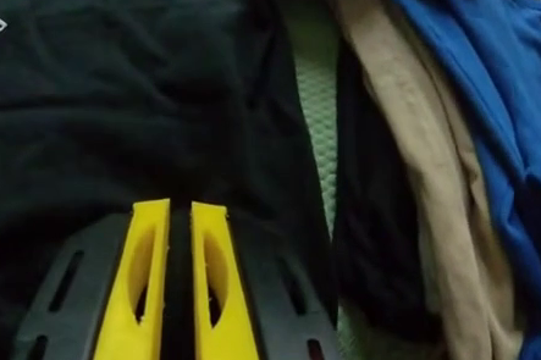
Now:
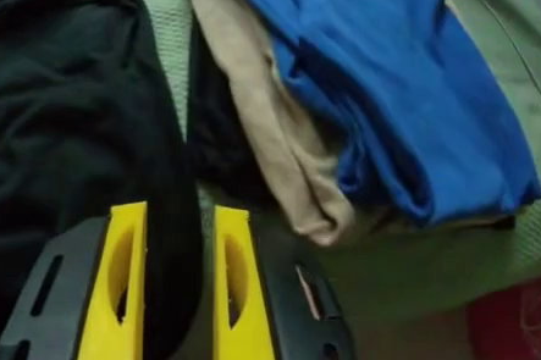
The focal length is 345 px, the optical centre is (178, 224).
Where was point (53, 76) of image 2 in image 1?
[154, 89]
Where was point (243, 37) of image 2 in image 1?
[433, 120]
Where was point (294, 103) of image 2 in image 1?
[496, 251]
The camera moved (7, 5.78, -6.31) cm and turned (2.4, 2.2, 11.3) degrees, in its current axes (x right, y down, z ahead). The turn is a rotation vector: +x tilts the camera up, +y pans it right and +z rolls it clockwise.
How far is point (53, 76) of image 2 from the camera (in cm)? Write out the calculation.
In image 1: (154, 89)
Lens distortion: too large to triangulate
Depth ~ 27.3 cm
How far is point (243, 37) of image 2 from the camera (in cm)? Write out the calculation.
In image 1: (433, 120)
Lens distortion: too large to triangulate
Depth ~ 21.9 cm
